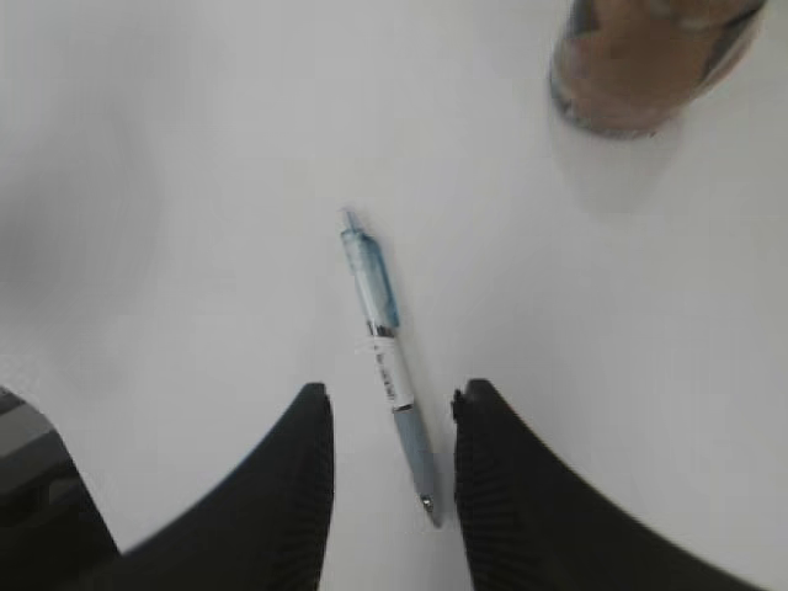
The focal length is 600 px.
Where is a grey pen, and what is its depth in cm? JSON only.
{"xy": [362, 251], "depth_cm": 27.5}
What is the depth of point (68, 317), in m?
0.305
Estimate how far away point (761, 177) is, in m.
0.264
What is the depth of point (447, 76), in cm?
28.3
